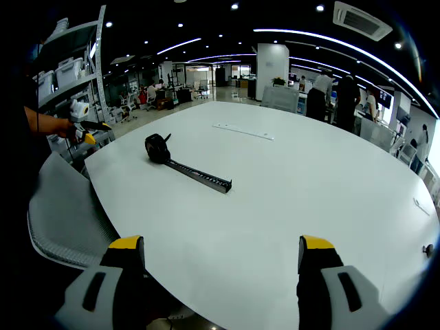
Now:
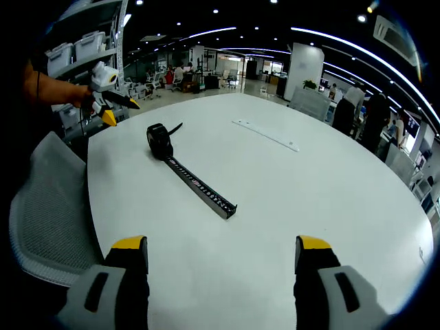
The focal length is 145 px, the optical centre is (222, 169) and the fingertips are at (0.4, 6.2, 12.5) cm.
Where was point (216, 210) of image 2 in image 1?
[216, 188]
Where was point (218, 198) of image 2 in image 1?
[216, 179]
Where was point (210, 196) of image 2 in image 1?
[209, 180]
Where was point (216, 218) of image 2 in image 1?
[216, 194]
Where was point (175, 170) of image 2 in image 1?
[176, 168]
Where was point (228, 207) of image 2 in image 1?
[225, 183]
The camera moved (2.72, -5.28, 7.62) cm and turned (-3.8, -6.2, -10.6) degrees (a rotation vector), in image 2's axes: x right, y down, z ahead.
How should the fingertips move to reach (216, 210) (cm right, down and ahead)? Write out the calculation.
Match in image 1: (216, 188)
Lens distortion: small
With the camera's turn undone = (216, 188) rotated by (3.8, 6.2, 10.6) degrees = (229, 178)
Parallax in y = 178 − 210 = -32 px
Pixels from centre = 178 − 169 = 9 px
Depth = (focal length × move down − pixels from centre × move ahead) / parallax = (145 × (-5.28) − 9 × 7.62) / (-32) = (-765.6 − 68.58) / (-32) = -834.18 / (-32) = 26.1 cm
Right of the camera = (x − centre x) × depth / focal length = (216 − 222) × 26.1 / 145 = -1.1 cm
Down from the camera = (y − centre y) × depth / focal length = (210 − 169) × 26.1 / 145 = 7.4 cm
Offset = (right, down, depth) − fingertips = (-1.1, 7.4, 26.1) − (0.4, 6.2, 12.5) = (-1.5, 1.2, 13.6) cm
Between the fingers? no
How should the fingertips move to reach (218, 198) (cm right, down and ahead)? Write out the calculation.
Match in image 1: (216, 179)
Lens distortion: small
With the camera's turn undone = (216, 179) rotated by (3.8, 6.2, 10.6) degrees = (231, 170)
Parallax in y = 170 − 198 = -28 px
Pixels from centre = 170 − 169 = 1 px
Depth = (focal length × move down − pixels from centre × move ahead) / parallax = (145 × (-5.28) − 1 × 7.62) / (-28) = (-765.6 − 7.62) / (-28) = -773.22 / (-28) = 27.6 cm
Right of the camera = (x − centre x) × depth / focal length = (218 − 222) × 27.6 / 145 = -0.8 cm
Down from the camera = (y − centre y) × depth / focal length = (198 − 169) × 27.6 / 145 = 5.5 cm
Offset = (right, down, depth) − fingertips = (-0.8, 5.5, 27.6) − (0.4, 6.2, 12.5) = (-1.2, -0.7, 15.1) cm
Between the fingers? no
